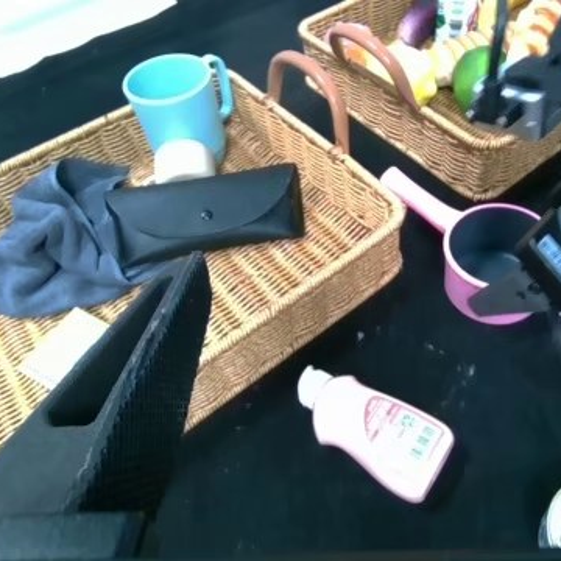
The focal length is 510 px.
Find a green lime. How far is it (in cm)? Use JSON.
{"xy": [466, 67], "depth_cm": 51.2}
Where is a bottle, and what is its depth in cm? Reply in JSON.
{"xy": [398, 441], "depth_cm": 32.5}
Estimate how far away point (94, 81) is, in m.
0.65
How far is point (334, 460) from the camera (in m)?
0.35
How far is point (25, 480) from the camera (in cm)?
6.7
